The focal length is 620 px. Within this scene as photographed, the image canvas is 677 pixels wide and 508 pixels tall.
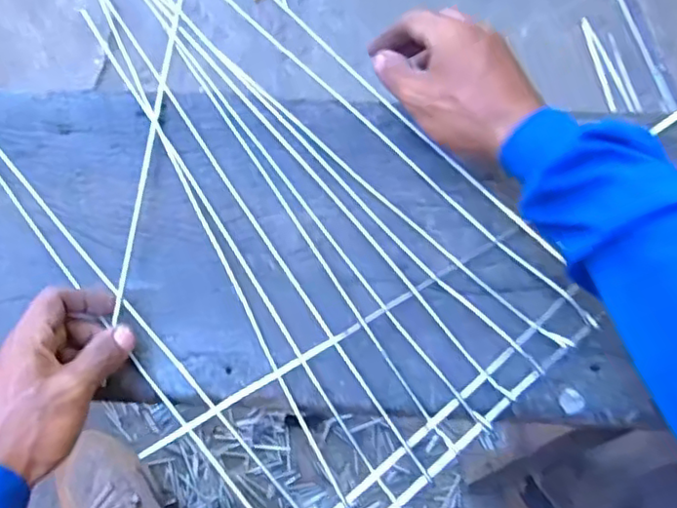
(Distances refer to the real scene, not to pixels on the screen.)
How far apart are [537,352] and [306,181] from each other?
8.06 inches

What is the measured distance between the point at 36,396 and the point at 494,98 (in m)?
0.32

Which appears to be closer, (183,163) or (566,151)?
(566,151)

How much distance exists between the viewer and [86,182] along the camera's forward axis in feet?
1.53

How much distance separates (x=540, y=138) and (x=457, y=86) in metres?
0.07

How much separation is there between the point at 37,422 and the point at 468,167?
13.80 inches

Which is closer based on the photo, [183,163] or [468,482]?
[183,163]

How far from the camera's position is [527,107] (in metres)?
0.39

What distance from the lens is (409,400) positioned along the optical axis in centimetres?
43.4

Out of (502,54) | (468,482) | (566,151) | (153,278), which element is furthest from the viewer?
(468,482)

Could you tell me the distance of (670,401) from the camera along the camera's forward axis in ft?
1.11

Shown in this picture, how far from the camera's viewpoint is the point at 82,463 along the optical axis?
0.71m

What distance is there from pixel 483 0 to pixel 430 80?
2.508 feet

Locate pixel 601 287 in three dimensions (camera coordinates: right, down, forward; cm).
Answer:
(14.2, 1.8, 36.5)

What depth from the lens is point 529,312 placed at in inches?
18.23

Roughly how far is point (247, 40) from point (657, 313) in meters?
0.38

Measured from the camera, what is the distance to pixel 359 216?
471 millimetres

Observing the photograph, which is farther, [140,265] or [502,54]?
[140,265]

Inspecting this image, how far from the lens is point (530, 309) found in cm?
46.4

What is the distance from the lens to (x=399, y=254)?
467 mm

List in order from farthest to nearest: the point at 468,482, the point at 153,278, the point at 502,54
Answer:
1. the point at 468,482
2. the point at 153,278
3. the point at 502,54

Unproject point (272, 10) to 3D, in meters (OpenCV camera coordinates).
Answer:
(-0.115, -0.410, 1.017)

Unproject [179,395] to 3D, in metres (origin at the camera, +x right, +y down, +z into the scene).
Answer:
(-0.112, 0.097, 0.417)
